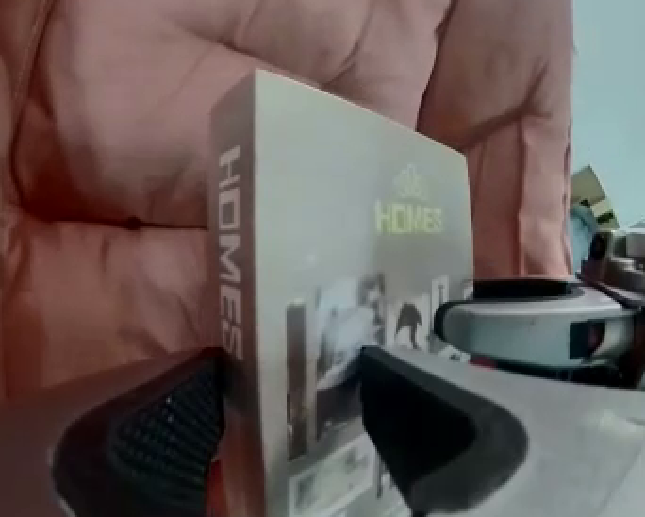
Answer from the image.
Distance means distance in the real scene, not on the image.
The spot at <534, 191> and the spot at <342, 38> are 0.259 m apart.
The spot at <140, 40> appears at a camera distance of 0.117 m.
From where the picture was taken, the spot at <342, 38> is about 0.207 m away.
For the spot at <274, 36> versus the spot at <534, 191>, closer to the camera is the spot at <274, 36>.
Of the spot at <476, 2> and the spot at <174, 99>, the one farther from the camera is the spot at <476, 2>.
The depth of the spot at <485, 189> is 0.293 m.
